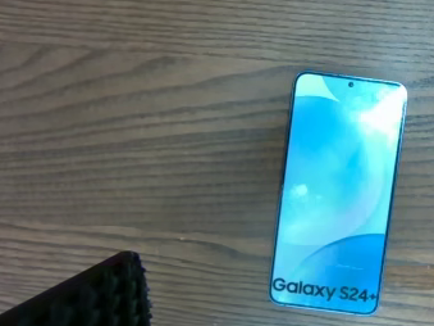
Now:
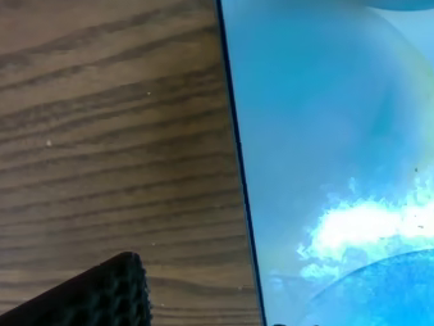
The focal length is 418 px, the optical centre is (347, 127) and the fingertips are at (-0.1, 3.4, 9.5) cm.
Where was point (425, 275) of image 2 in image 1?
[365, 251]
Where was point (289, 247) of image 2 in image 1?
[297, 225]
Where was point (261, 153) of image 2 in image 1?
[295, 173]
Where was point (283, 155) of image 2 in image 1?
[305, 173]
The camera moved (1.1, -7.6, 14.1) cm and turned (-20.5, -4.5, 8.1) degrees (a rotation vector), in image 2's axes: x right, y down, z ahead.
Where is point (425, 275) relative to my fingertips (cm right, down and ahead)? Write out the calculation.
Same point in image 1: (365, 251)
Lens distortion: small
Without the rotation = (365, 251) rotated by (20.5, 4.5, -8.1) degrees = (403, 93)
Parallax in y = 93 - 275 = -182 px
Pixels from centre = 93 - 127 = -34 px
Depth = (focal length * move down - pixels from centre * move ahead) / parallax = (418 * (-7.6) - (-34) * 14.1) / (-182) = (-3176.8 - (-479.4)) / (-182) = -2697.4 / (-182) = 14.8 cm
Right of the camera = (x - centre x) * depth / focal length = (425 - 347) * 14.8 / 418 = 2.8 cm
Down from the camera = (y - centre y) * depth / focal length = (275 - 127) * 14.8 / 418 = 5.2 cm
From the fingertips = (right, down, depth) - fingertips = (2.8, 5.2, 14.8) - (-0.1, 3.4, 9.5) = (2.9, 1.8, 5.3) cm
Would closing now pinch that exact spot? no
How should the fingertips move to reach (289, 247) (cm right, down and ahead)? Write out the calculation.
Same point in image 1: (297, 225)
Lens distortion: small
Without the rotation = (297, 225) rotated by (20.5, 4.5, -8.1) degrees = (334, 77)
Parallax in y = 77 - 247 = -170 px
Pixels from centre = 77 - 127 = -50 px
Depth = (focal length * move down - pixels from centre * move ahead) / parallax = (418 * (-7.6) - (-50) * 14.1) / (-170) = (-3176.8 - (-705)) / (-170) = -2471.8 / (-170) = 14.5 cm
Right of the camera = (x - centre x) * depth / focal length = (289 - 347) * 14.5 / 418 = -2.0 cm
Down from the camera = (y - centre y) * depth / focal length = (247 - 127) * 14.5 / 418 = 4.2 cm
From the fingertips = (right, down, depth) - fingertips = (-2.0, 4.2, 14.5) - (-0.1, 3.4, 9.5) = (-1.9, 0.8, 5.0) cm
Would closing now pinch that exact spot? no
